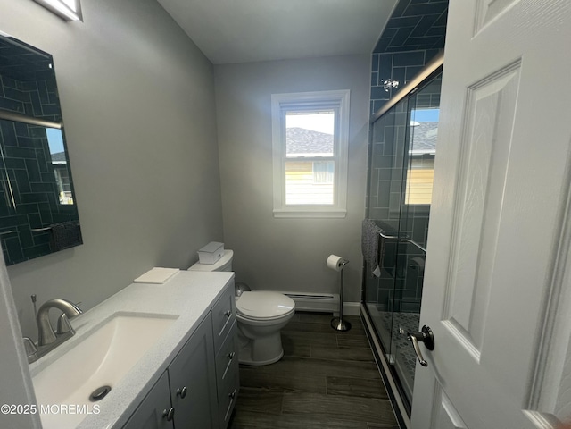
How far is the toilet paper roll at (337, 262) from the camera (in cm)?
221.7
